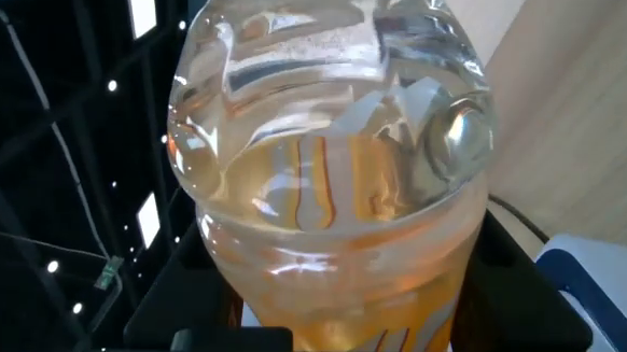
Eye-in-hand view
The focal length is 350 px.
> How distant is the spot at pixel column 539, row 81 from the spot at pixel column 584, row 38 in millimetres? Digits only.
50
> please estimate depth for the spot at pixel column 531, row 4
I need it in millimetres. Digits only.
363
> How far does the spot at pixel column 555, row 252 lie from the point of view of this shot in millimetres? Digits only.
162
> How far is the spot at pixel column 539, row 81 from me, looking through this camera in millimetres? Digits only.
321
> How far off is the spot at pixel column 555, row 252 from the spot at pixel column 490, row 30 in millimetres? Digits only.
332
> From where the camera stands, is the spot at pixel column 490, row 30 or the spot at pixel column 584, row 38 closer?
spot at pixel column 584, row 38
> Determine whether the spot at pixel column 521, row 26 is positioned farther from the camera than the spot at pixel column 618, row 92.
Yes.
